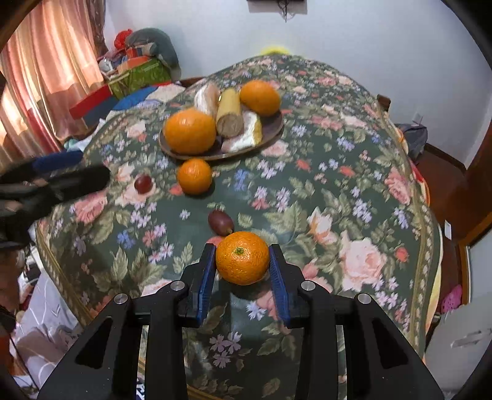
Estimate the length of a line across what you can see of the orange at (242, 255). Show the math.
Actual size ≈ 3.2 cm
Edges: (242, 231), (242, 285)
Size in the image = 285 − 231 = 54 px
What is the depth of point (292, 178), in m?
0.200
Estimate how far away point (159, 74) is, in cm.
131.0
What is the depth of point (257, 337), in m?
0.113
